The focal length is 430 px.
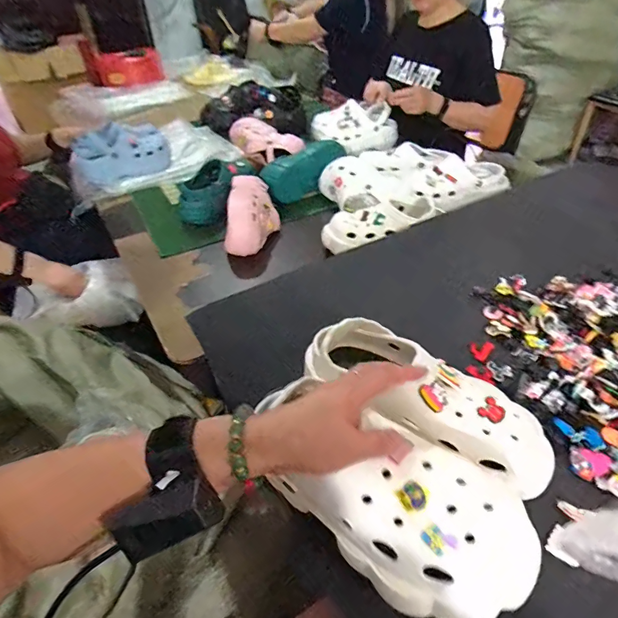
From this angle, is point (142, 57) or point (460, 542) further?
point (142, 57)

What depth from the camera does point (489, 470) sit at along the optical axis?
395mm

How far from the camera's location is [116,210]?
3.587 ft

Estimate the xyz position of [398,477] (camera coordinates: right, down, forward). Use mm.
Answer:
(72, 137, 345)

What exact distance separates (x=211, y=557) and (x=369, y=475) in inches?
16.31

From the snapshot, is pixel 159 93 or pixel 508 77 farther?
pixel 159 93

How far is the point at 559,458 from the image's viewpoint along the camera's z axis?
1.503 feet

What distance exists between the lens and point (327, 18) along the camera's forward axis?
5.632ft

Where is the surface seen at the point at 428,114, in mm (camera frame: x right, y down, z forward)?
(370, -604, 1320)

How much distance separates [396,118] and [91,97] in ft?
3.225

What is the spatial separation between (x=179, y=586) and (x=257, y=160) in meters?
1.008

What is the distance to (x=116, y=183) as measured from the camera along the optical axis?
1177 mm

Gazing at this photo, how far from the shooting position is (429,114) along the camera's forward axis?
1322 mm

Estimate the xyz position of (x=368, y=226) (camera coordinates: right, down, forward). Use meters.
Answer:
(0.124, -0.172, 0.893)

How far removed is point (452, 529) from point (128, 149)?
116.1 centimetres

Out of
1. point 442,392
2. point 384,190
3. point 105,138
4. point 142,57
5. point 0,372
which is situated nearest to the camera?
point 442,392

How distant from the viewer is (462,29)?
1.240m

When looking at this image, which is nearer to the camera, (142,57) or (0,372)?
(0,372)

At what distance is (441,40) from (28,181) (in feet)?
4.653

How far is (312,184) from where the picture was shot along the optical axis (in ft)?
3.642

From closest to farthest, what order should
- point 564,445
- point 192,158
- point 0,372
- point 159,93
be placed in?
point 564,445, point 0,372, point 192,158, point 159,93

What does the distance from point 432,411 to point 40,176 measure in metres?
1.553

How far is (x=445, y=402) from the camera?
41.3 cm
